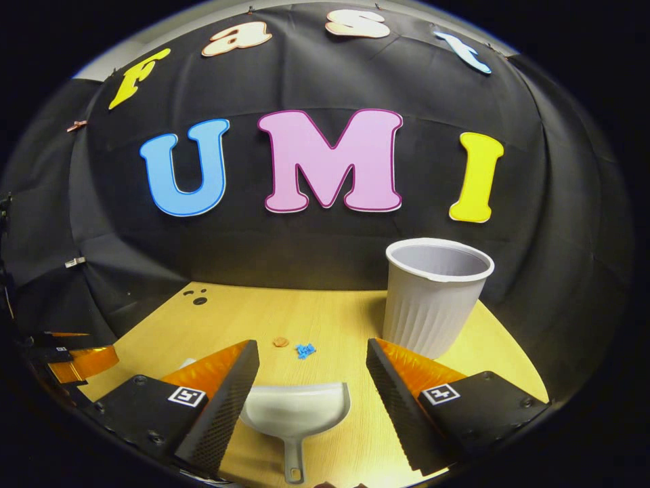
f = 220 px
> farther from camera: the orange-brown scrap at (279, 341) than the point at (391, 207)?
no
> What depth does the camera see the point at (333, 316) at?
59.2 cm
> camera to the point at (162, 177) longer than camera to the white ribbed bin at (435, 295)?
yes
